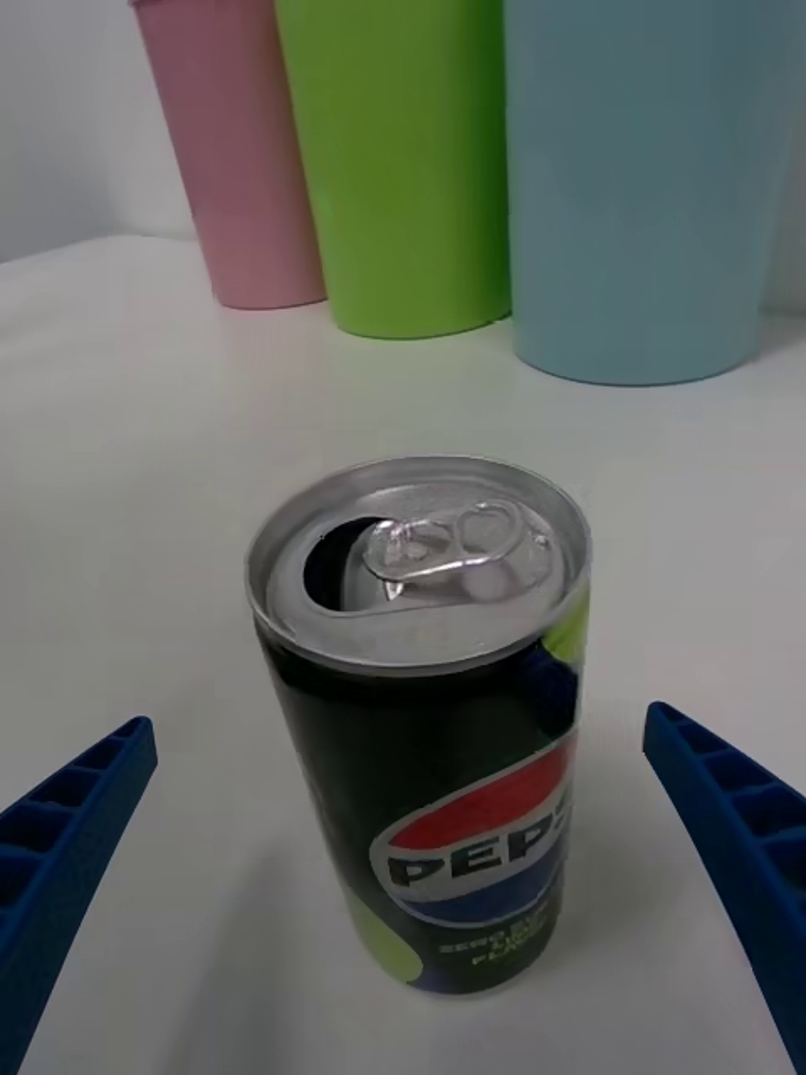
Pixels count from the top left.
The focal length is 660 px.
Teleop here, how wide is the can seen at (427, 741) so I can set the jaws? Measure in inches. 1.8
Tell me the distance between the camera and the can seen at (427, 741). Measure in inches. 3.4
